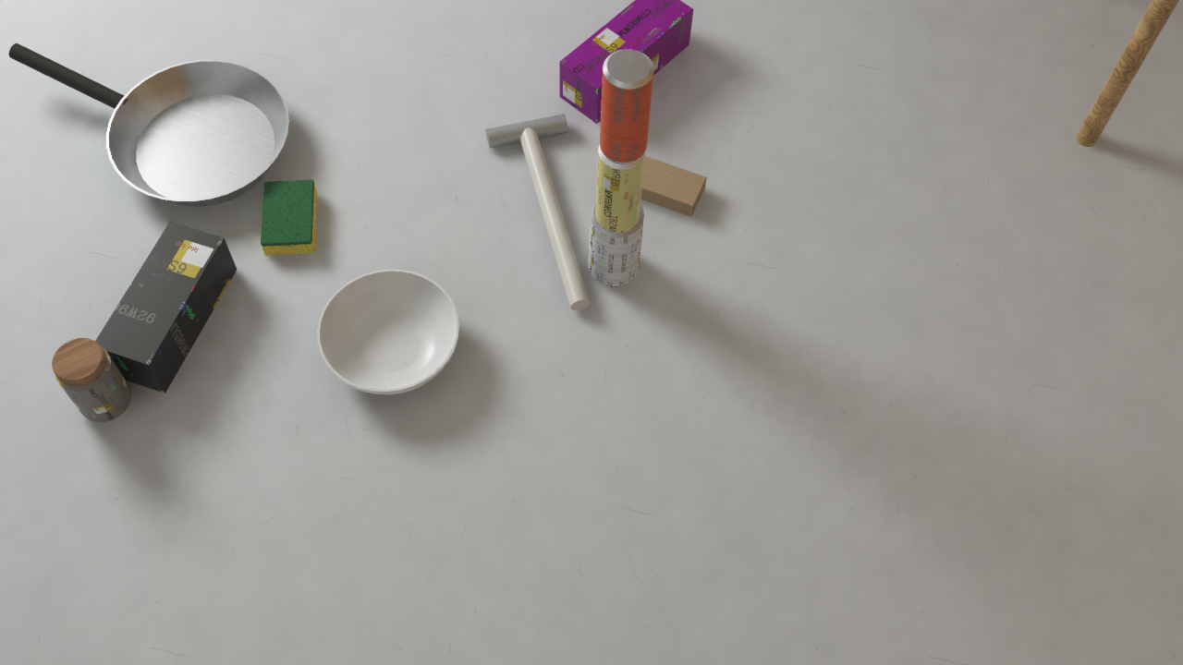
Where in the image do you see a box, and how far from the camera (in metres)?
[167, 306], 1.528 metres

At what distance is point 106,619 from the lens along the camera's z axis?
141.3cm

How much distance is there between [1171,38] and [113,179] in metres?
1.522

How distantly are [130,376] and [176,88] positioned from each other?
1.478 ft

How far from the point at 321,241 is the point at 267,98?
238 mm

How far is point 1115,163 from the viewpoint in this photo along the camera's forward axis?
175.7cm

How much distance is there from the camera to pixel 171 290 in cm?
153.9

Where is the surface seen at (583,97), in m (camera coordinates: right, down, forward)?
(-0.011, -0.323, 1.748)

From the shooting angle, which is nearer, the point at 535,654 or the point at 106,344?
the point at 535,654

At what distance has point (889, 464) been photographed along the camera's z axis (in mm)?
1526

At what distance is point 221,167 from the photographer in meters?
1.717

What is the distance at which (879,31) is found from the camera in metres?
1.868

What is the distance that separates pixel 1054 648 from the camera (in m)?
1.418

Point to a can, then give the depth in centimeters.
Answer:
(626, 105), 133.0 centimeters

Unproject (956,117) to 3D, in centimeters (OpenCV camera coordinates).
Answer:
(51.3, -30.2, 179.1)

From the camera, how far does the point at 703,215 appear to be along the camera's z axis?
1.699 metres

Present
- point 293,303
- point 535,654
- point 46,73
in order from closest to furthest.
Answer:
point 535,654
point 293,303
point 46,73

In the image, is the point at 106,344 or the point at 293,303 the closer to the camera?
the point at 106,344

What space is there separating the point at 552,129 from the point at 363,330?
1.271 feet
